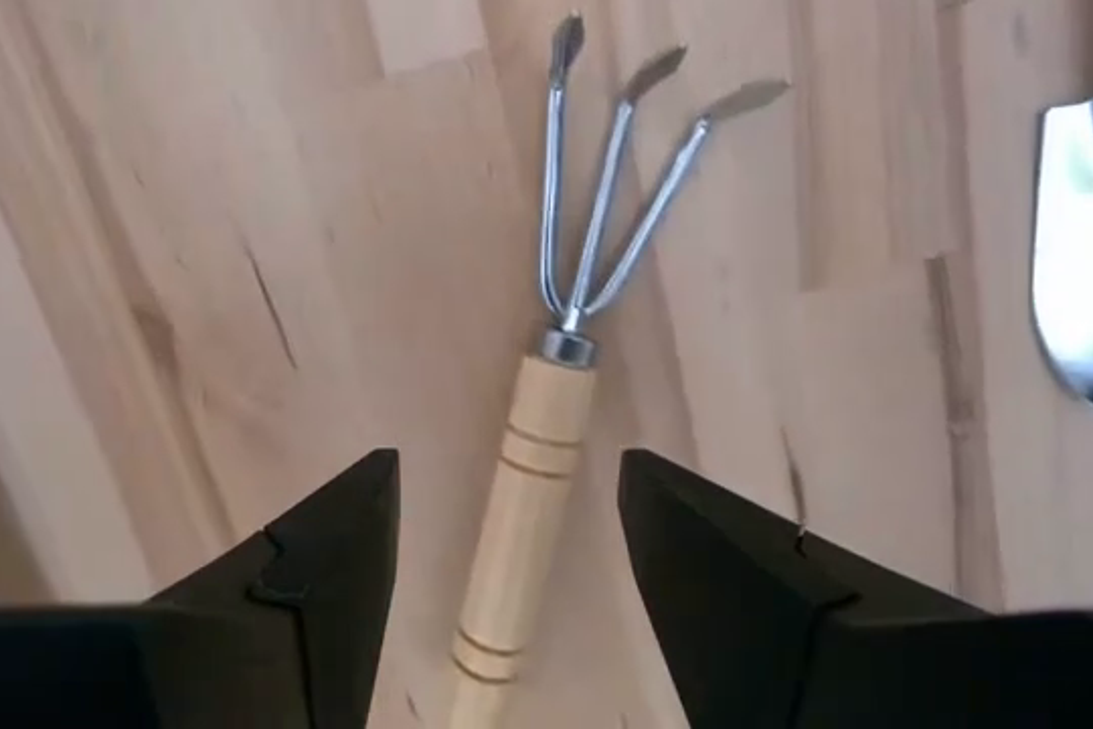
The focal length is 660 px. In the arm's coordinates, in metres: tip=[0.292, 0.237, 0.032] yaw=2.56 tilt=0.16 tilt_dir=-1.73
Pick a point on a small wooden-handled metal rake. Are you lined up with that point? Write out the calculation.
Small wooden-handled metal rake: at (555, 377)
Spot straight below the gripper: (512, 426)
Error right in the picture ≈ 0.009 m
Error up in the picture ≈ 0.012 m
Picture right, in the arm's axes = (cos(yaw), sin(yaw)) = (cos(2.56), sin(2.56)) = (-0.836, 0.549)
Picture up, in the arm's axes = (-sin(yaw), cos(yaw)) = (-0.549, -0.836)
Move = error right · picture right + error up · picture up = 0.009 · (-0.836, 0.549) + 0.012 · (-0.549, -0.836) = (-0.014, -0.005) m
New position = tip + move = (0.292, 0.237) + (-0.014, -0.005) = (0.278, 0.232) m
Length of the move = √((-0.014)² + (-0.005)²) = 0.015 m
Lined up (within 0.02 m)? 0.015 < 0.02, so yes
